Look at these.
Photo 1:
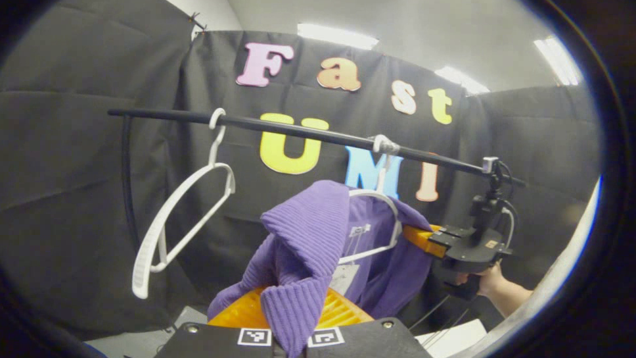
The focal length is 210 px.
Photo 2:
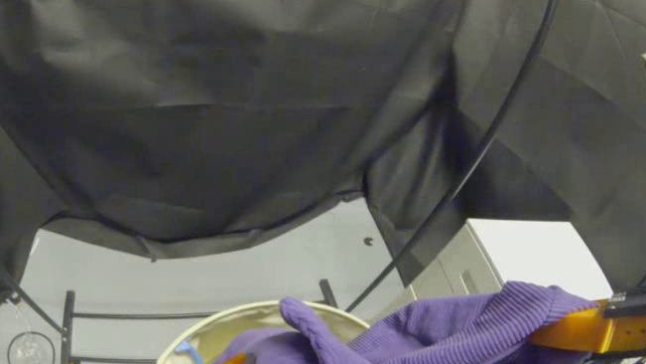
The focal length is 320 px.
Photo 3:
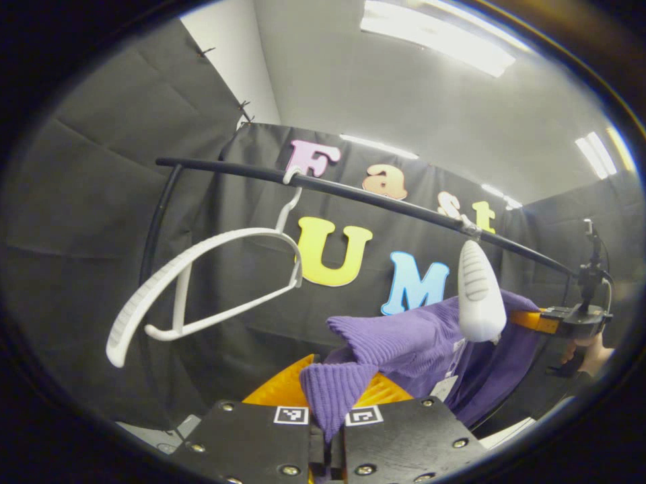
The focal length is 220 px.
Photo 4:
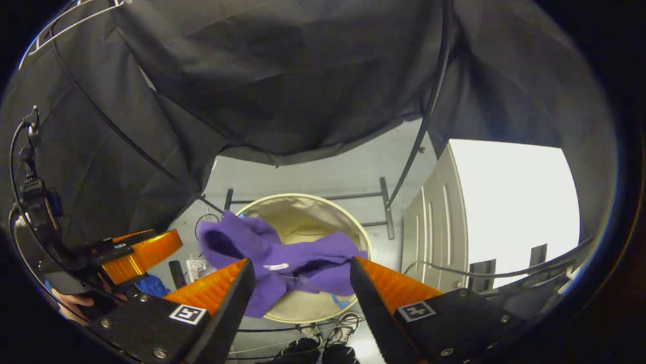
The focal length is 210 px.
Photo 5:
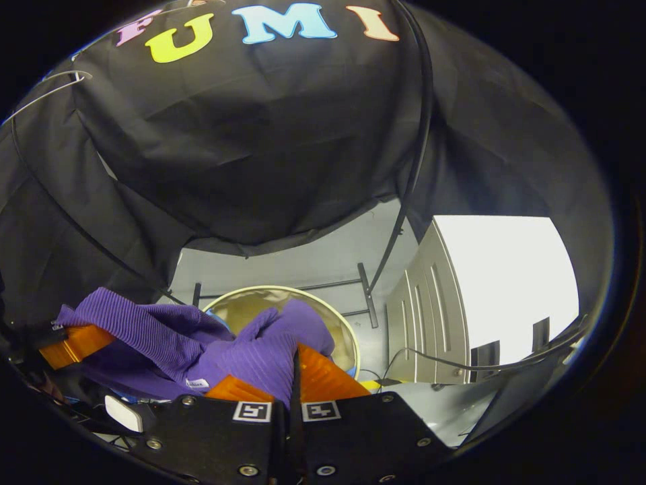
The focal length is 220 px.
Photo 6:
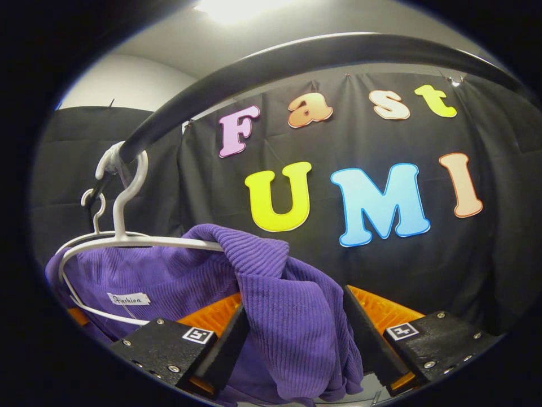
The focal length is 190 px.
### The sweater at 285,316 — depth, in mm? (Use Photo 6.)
around 101 millimetres

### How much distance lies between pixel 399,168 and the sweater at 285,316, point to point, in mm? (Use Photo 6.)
around 689 millimetres

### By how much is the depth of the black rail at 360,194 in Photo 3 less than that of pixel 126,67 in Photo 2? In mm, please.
305 millimetres

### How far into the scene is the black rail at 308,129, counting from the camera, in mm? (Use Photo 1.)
around 316 millimetres

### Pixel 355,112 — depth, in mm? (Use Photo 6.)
around 664 millimetres

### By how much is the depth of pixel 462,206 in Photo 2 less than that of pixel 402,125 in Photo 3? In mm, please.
847 millimetres

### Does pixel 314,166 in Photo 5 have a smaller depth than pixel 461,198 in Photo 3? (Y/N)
Y

